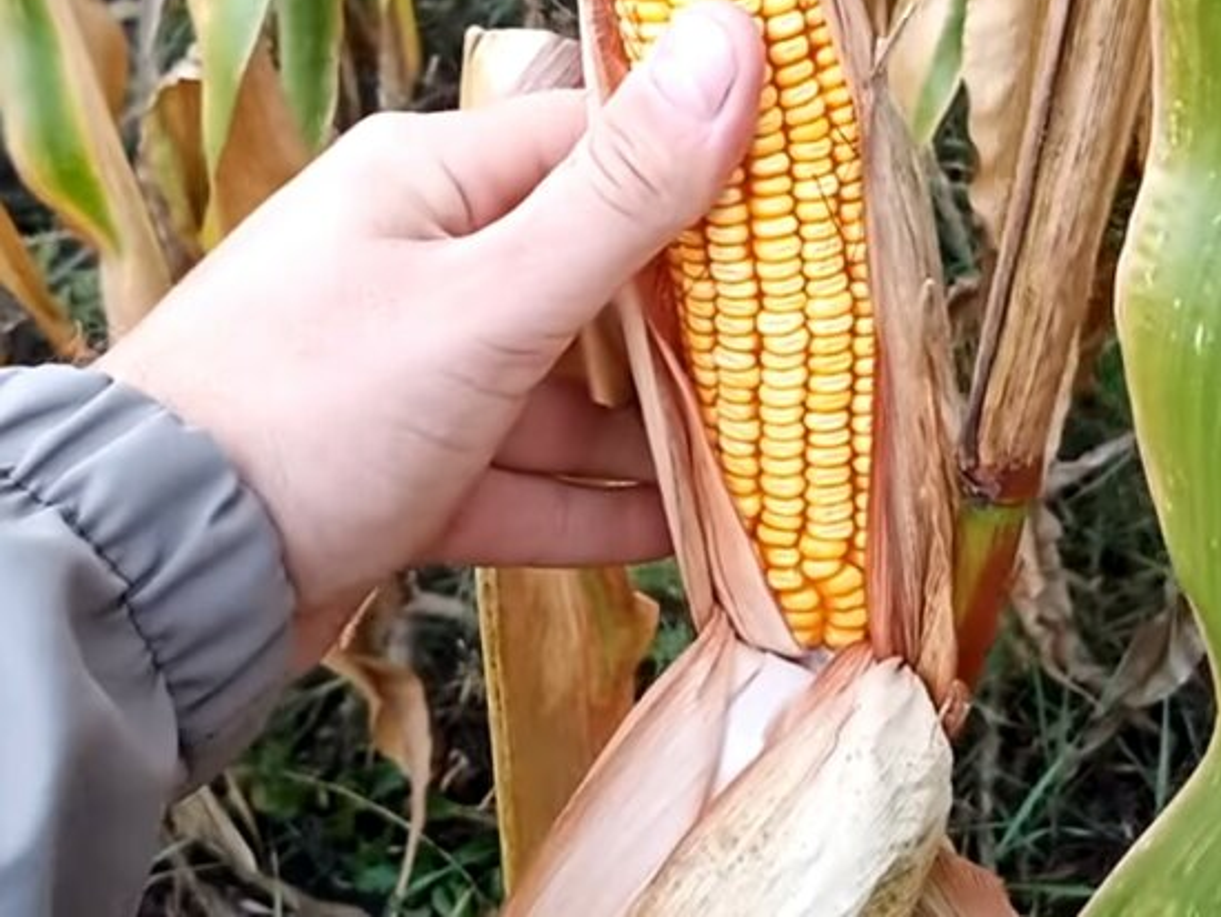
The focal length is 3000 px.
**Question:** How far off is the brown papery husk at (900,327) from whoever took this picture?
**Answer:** 66.5 cm

